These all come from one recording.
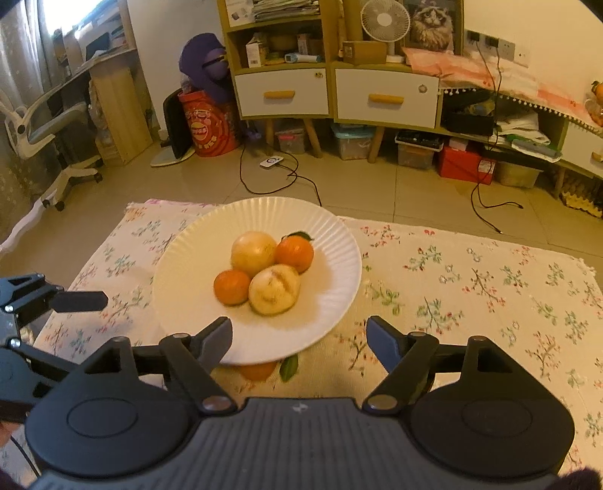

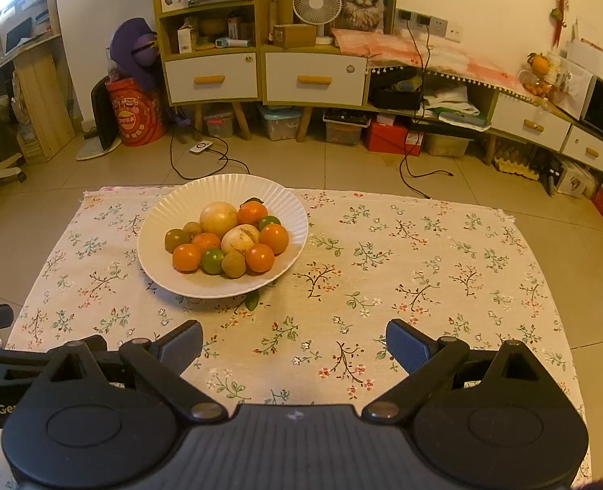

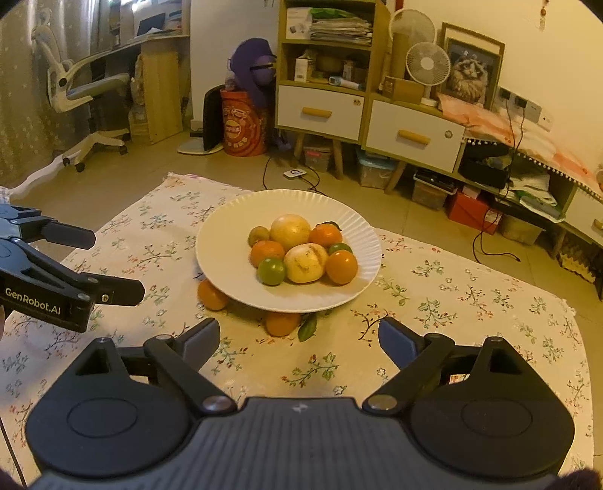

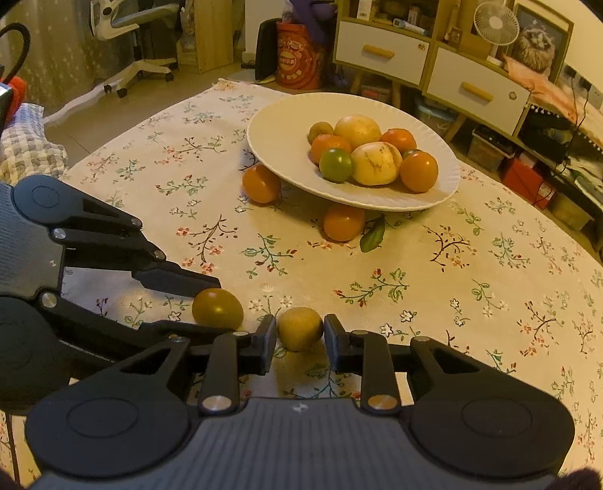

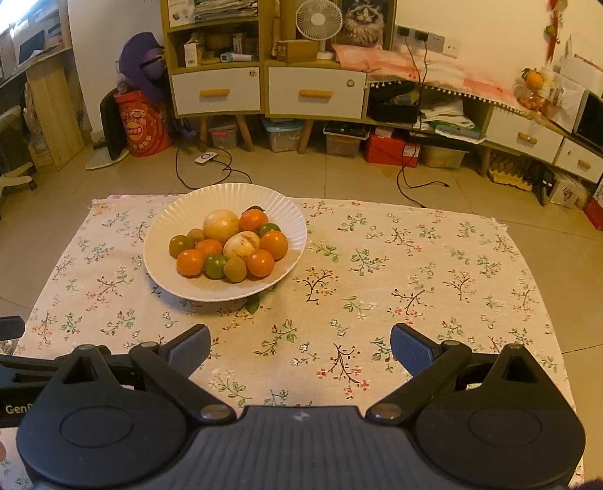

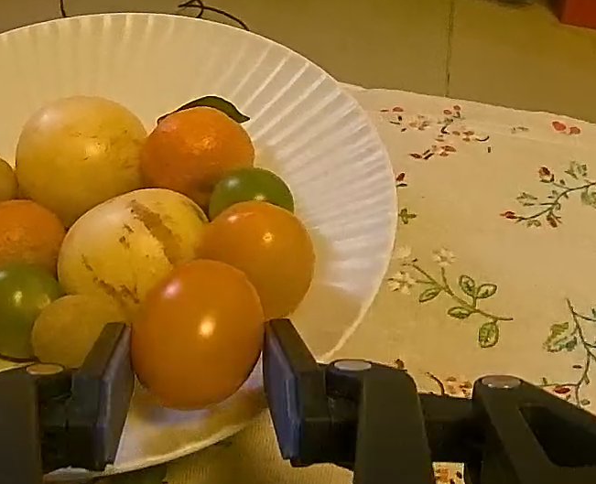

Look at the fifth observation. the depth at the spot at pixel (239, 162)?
about 115.3 centimeters
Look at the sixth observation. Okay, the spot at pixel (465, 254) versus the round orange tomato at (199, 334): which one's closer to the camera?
the round orange tomato at (199, 334)
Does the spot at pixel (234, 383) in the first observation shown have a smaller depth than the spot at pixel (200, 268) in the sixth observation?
no
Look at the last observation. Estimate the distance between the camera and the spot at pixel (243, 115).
about 24.9 centimeters
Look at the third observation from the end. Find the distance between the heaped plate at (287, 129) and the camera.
about 27.2 centimeters
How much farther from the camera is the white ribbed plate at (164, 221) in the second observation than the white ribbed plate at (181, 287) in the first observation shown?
9.3 centimeters
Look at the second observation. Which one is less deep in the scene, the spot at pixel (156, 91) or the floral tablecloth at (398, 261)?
the floral tablecloth at (398, 261)
